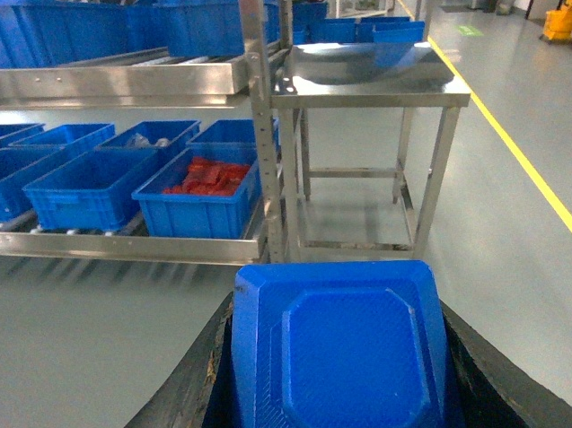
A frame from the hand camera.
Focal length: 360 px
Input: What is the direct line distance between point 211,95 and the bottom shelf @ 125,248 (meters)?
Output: 0.66 metres
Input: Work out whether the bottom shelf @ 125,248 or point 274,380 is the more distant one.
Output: The bottom shelf @ 125,248
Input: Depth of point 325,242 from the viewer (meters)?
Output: 1.41 metres
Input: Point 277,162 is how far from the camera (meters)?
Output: 1.20 metres
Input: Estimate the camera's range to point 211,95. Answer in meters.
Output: 0.89 metres
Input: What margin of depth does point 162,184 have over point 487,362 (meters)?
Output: 1.27 metres
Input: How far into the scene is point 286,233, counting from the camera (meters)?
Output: 1.38 metres
